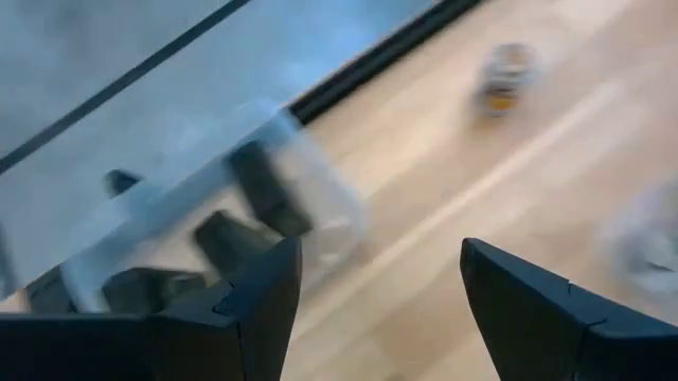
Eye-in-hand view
the point at <502, 183> depth (centimetres)	30.3
the point at <487, 148> range from camera (centimetres)	31.6
the point at <201, 167> range from camera (centimetres)	29.9
depth reading for the point at <47, 74> (centimetres)	162.6
the point at <561, 62> depth from viewpoint (centimetres)	33.2
Euclidean distance the point at <561, 62> to the point at <37, 69> (centimetres)	219.2
